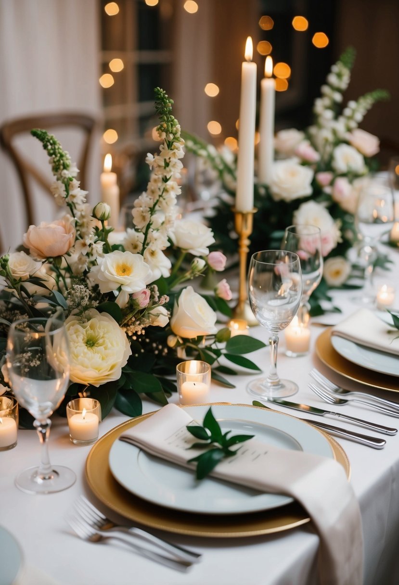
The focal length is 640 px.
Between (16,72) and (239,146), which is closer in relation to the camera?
(239,146)

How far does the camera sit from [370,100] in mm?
1868

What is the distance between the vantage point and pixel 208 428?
2.75 ft

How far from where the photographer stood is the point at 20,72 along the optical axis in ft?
10.3

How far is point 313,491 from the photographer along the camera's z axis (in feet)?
2.43

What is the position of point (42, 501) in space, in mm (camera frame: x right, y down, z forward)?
(-194, 258, 791)

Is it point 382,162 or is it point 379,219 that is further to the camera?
point 382,162

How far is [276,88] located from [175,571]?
15.6 ft

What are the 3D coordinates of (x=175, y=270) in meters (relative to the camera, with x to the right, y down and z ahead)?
(-0.04, -0.04, 1.17)

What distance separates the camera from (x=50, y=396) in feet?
2.53

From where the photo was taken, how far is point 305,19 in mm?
4832

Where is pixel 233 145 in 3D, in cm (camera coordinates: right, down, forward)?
(11, -46, 199)

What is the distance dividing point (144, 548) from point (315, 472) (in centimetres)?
22

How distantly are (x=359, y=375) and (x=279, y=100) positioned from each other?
4.28 metres

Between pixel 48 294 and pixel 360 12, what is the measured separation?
411 centimetres

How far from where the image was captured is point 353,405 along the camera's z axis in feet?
3.41

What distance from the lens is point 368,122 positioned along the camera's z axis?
4551 millimetres

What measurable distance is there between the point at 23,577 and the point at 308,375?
24.7 inches

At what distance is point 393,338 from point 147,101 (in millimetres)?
3377

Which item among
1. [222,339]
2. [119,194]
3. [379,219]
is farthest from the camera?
[119,194]

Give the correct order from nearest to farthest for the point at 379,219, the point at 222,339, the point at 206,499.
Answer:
the point at 206,499, the point at 222,339, the point at 379,219

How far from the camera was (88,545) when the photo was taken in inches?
27.9

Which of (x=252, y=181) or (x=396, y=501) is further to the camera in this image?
(x=252, y=181)
